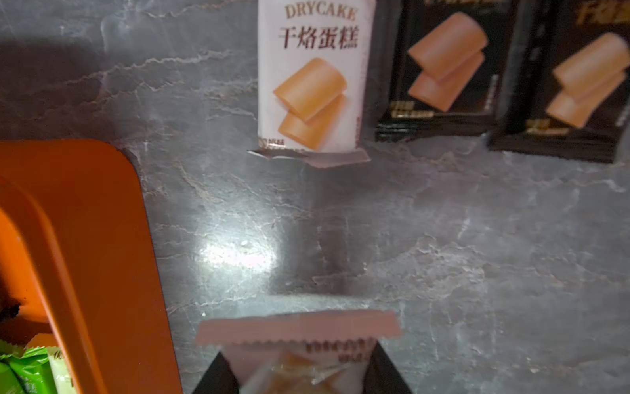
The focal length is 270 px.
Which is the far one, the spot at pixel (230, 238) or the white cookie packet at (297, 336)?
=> spot at pixel (230, 238)
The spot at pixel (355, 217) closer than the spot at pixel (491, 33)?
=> no
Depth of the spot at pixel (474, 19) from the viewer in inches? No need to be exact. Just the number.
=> 4
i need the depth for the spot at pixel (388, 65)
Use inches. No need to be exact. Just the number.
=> 5
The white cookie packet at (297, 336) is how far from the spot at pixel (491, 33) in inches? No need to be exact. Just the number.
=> 5
